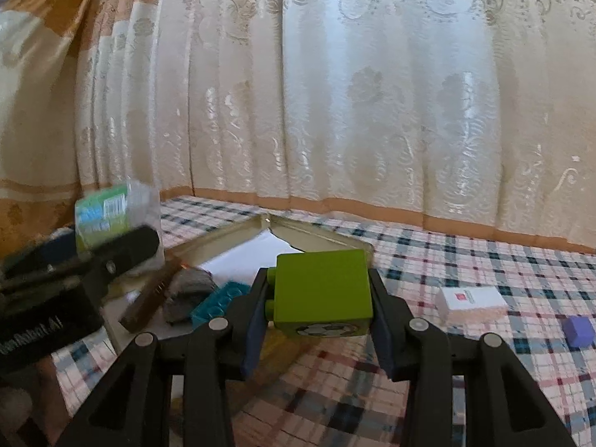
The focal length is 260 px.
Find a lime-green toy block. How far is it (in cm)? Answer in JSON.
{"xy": [321, 291], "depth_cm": 9.6}
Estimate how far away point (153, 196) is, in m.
0.127
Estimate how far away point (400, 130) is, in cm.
42.0
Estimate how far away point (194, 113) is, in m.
0.586
